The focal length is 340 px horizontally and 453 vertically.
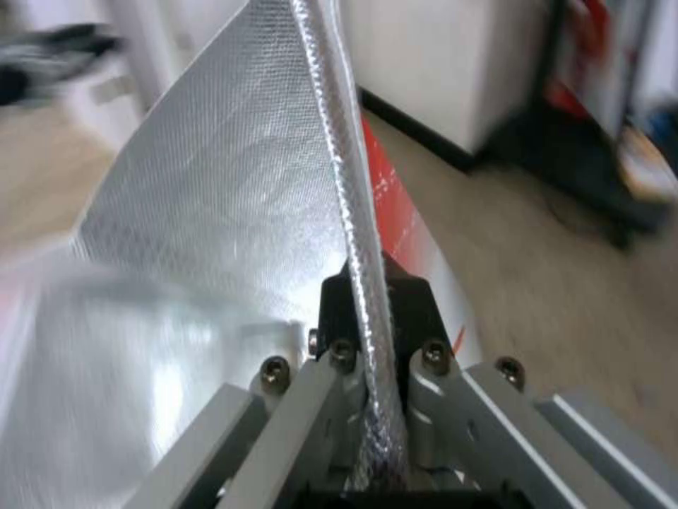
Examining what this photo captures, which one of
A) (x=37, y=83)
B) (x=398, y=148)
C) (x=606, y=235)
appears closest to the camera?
(x=37, y=83)

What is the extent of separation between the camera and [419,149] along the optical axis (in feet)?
3.467

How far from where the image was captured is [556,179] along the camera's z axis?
0.839 m

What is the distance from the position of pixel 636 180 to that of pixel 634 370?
0.354m

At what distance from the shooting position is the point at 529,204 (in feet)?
2.924

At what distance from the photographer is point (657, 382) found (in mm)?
608

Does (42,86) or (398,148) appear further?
(398,148)

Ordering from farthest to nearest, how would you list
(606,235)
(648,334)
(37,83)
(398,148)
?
(398,148) → (606,235) → (648,334) → (37,83)

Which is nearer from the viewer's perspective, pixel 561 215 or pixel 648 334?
pixel 648 334

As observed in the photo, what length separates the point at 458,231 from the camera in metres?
0.852

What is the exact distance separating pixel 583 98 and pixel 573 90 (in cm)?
3.8

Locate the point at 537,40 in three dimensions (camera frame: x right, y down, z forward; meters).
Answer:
(0.526, -0.437, 0.910)

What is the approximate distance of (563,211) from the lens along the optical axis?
86.9cm

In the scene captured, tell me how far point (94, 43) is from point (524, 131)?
982 mm

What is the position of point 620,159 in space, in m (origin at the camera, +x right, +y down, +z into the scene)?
(0.647, -0.171, 0.786)

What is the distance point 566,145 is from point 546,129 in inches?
2.61

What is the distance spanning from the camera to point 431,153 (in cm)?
104.3

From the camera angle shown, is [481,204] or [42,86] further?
[481,204]

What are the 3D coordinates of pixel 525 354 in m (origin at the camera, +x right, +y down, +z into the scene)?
(0.351, 0.139, 0.650)

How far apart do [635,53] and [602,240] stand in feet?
1.004

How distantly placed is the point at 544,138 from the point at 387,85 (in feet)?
1.572

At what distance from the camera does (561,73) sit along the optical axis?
0.976 meters

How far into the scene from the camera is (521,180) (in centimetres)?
94.6
